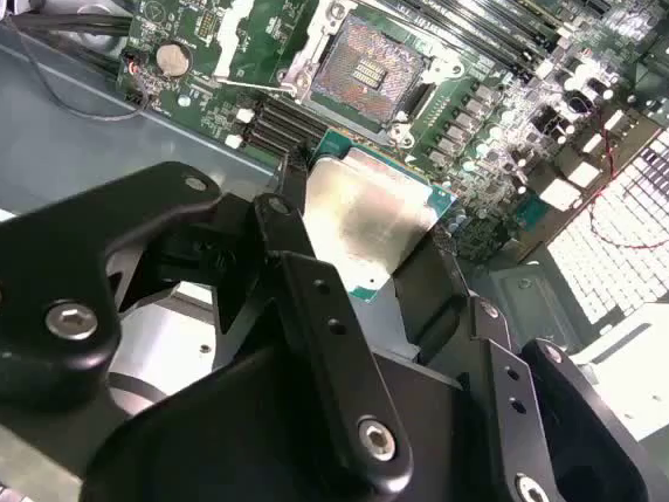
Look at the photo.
Q1. Looking at this photo, what's the depth of the point at [376, 444], in inches? Number only.
A1. 2.5

Q2. What's the range from the camera to the point at [511, 449], in inches? Number only.
A2. 2.9

Q3. How far does the point at [380, 281] sit from the point at [376, 444], in inches? Number only.
A3. 3.8

Q4. What distance is the point at [564, 414] from the camera at, in inches? Number only.
A4. 4.1

Q5. depth check: the point at [380, 281] beyond the point at [628, 249]? (yes/no)
A5. No

Q6. I need to know if the point at [518, 379] is closer than 1.5 in to the camera. (yes/no)
A6. No

